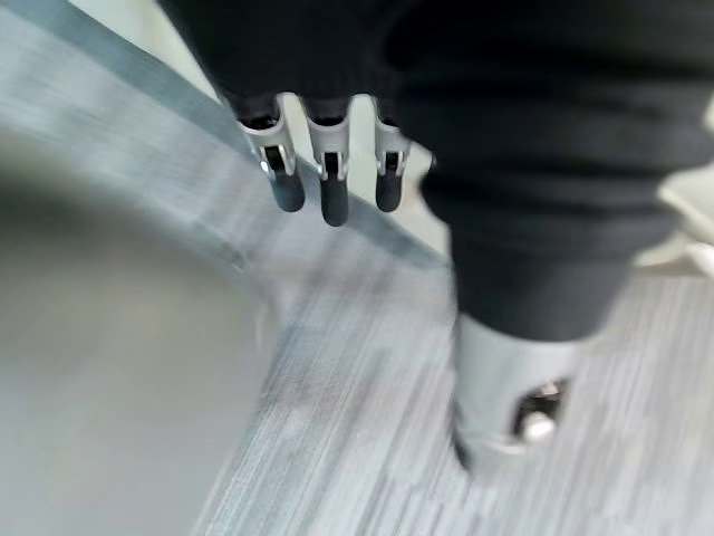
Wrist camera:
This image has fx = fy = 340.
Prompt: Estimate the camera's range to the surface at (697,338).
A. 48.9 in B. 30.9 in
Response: A. 48.9 in

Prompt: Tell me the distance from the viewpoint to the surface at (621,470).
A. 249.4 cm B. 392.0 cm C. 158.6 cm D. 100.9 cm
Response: D. 100.9 cm

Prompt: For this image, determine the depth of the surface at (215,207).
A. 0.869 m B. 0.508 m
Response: B. 0.508 m

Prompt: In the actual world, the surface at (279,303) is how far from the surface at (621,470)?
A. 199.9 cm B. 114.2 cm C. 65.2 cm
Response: B. 114.2 cm

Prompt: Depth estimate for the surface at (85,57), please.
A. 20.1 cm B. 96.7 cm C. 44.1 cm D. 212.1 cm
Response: C. 44.1 cm

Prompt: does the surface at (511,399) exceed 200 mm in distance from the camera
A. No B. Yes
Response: A. No

